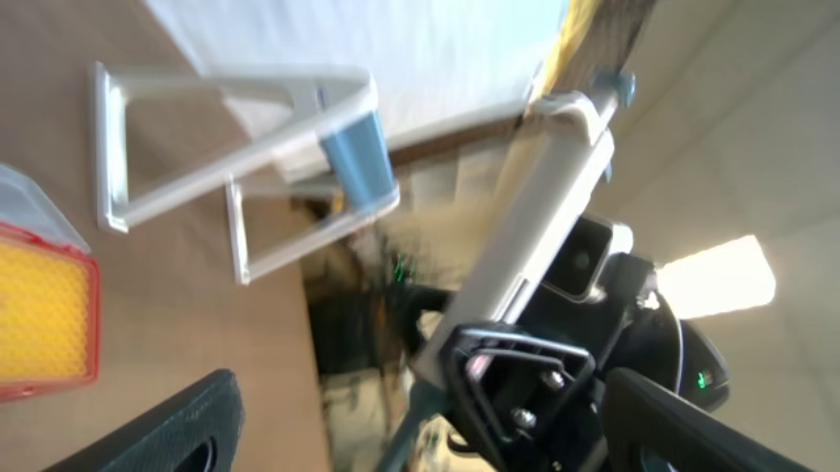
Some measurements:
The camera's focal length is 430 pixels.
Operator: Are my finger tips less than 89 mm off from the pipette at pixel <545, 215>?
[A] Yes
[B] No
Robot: B
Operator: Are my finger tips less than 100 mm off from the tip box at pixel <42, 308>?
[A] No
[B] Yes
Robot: A
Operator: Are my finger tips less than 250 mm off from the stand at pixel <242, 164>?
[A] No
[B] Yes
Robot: A
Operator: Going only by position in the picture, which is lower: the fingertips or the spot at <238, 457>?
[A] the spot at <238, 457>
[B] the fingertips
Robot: A
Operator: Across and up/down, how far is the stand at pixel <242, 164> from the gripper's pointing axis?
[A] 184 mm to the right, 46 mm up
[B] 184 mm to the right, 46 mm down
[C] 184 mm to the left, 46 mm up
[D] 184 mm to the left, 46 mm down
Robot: D
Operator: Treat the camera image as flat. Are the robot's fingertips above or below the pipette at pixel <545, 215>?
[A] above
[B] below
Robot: B
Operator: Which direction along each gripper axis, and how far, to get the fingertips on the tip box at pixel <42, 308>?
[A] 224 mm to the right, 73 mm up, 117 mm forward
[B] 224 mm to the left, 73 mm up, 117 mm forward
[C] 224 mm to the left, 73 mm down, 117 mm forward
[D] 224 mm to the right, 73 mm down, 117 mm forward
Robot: C
